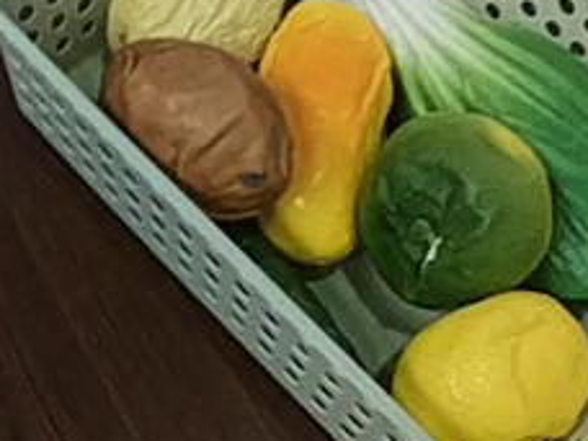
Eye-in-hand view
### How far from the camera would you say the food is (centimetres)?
30.3cm

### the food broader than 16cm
no

